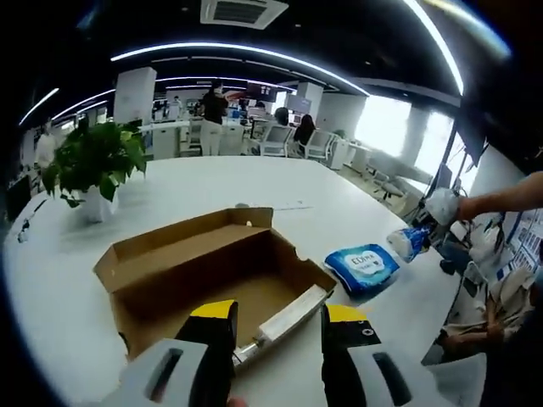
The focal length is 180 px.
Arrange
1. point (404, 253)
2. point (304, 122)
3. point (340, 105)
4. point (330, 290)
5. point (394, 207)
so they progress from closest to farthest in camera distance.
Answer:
point (330, 290) → point (404, 253) → point (394, 207) → point (304, 122) → point (340, 105)

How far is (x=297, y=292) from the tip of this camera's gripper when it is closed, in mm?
200

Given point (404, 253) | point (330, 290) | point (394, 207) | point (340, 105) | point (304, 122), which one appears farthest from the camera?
point (340, 105)

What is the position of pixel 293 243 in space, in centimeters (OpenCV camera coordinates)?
(3.6, 5.7, 43.9)

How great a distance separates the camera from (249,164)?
88.5cm

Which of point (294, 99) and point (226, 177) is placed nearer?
point (226, 177)

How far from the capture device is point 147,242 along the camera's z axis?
292mm

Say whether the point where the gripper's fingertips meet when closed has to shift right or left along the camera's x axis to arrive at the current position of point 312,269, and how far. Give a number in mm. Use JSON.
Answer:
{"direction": "right", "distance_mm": 54}

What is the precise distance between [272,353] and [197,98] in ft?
22.484

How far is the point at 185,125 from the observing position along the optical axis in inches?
94.80

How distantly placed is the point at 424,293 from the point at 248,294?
1.532 feet

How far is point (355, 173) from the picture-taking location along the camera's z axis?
407.0 cm

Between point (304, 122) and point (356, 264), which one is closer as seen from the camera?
point (356, 264)

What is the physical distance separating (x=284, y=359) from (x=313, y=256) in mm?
248

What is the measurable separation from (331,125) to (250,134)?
10.524ft

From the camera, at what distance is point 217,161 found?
854mm

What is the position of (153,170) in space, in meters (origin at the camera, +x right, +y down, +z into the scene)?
(-0.584, -0.233, 0.660)

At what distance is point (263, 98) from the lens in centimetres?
259.5

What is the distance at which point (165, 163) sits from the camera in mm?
754

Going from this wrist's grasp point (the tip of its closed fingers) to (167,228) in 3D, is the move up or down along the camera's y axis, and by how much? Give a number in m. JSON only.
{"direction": "up", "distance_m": 0.034}

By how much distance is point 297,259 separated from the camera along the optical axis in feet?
0.939

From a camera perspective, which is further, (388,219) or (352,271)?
(388,219)

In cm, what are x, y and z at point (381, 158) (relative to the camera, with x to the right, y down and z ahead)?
(252.4, -155.1, 371.5)

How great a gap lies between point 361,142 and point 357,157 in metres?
0.642

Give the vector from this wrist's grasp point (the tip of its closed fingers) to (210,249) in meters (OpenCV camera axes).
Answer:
(-0.102, -0.006, 0.132)

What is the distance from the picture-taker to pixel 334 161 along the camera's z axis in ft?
12.085

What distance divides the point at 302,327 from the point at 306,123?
3098 millimetres
